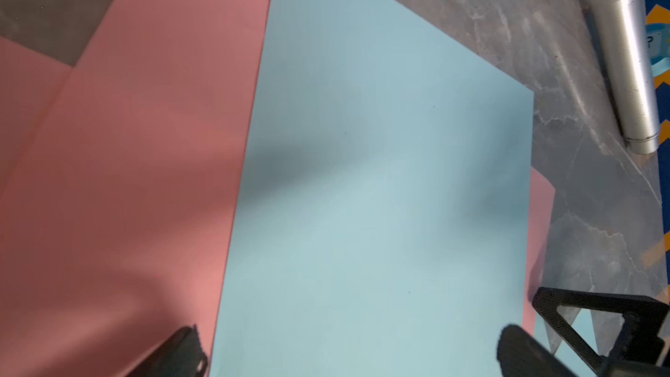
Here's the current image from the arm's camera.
Looking at a transparency of this image from the side where it reads correctly, is the pink paper @ x=93, y=267 to the left or right?
=> left
If a marble started at the pink paper @ x=93, y=267 and rolled straight toward the left edge of the photo, would it cross the photo's centre line?
=> no
